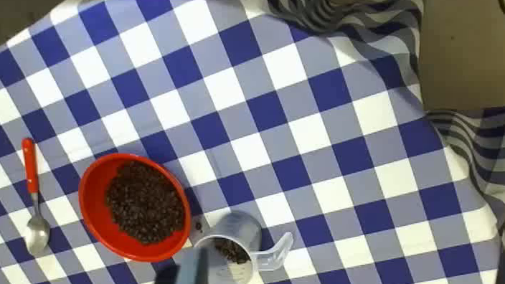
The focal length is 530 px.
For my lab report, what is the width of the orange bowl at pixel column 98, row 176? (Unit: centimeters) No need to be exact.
16 cm
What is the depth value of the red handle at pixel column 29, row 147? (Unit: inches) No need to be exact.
Roughly 30 in from the viewpoint.
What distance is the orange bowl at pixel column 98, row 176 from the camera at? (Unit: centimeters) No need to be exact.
Close to 71 cm.
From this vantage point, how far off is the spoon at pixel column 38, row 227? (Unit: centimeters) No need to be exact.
Roughly 82 cm.
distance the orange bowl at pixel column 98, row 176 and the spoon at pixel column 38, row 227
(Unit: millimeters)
Roughly 179 mm.
